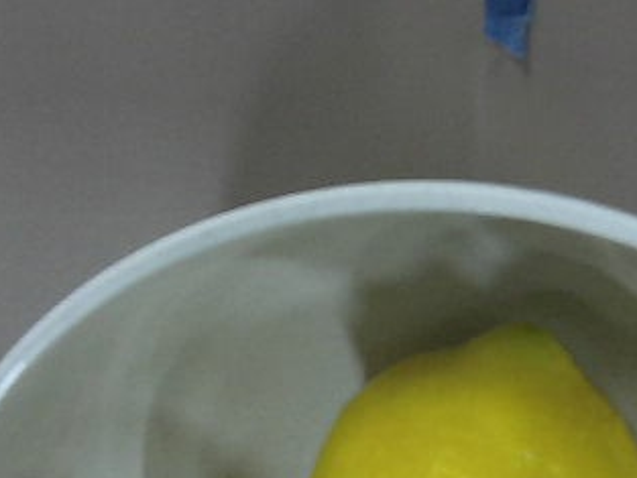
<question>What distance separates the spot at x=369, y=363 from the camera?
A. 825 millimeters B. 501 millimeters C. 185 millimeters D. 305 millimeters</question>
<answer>C.</answer>
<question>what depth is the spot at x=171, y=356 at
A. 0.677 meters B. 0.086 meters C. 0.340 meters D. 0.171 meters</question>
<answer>D.</answer>
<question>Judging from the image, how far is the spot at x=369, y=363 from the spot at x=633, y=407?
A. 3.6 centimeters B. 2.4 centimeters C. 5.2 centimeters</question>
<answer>C.</answer>
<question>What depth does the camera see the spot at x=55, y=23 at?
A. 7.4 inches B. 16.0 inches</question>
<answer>A.</answer>
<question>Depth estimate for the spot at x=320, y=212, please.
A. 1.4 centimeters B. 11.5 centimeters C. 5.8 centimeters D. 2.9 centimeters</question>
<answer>B.</answer>
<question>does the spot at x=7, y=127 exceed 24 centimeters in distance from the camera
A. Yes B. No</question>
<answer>B.</answer>
